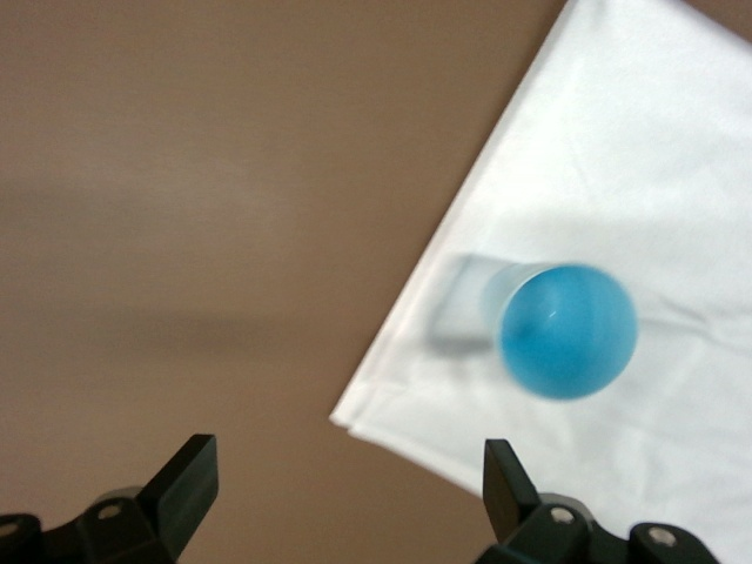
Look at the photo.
To align with the gripper, the cup must be shifted in the image frame to the left.
The gripper backs away from the white cloth @ <615, 163> by moving to the left.
The white cloth @ <615, 163> is the target; the vertical direction the cup needs to travel in the image is up.
